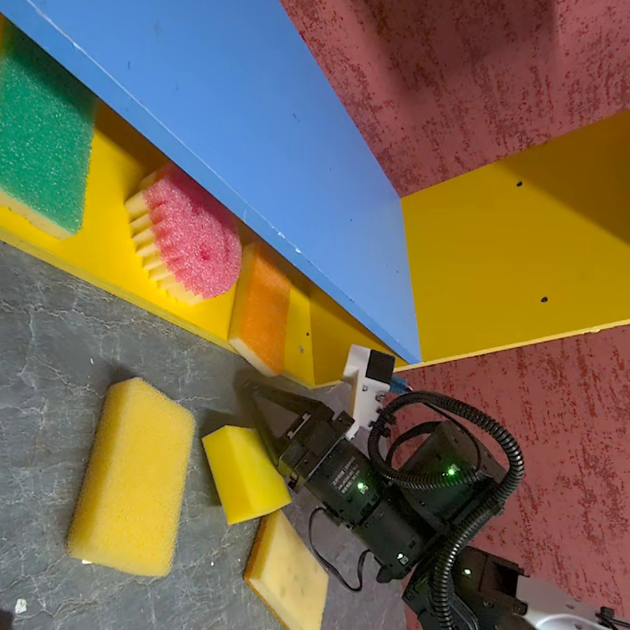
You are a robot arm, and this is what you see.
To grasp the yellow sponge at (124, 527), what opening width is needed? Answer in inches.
2.8 inches.

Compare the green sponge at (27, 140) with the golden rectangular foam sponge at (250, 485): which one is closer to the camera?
The green sponge.

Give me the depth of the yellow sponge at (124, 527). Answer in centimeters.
30.9 centimeters.

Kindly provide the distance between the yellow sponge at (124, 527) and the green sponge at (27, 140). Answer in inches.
9.0 inches.

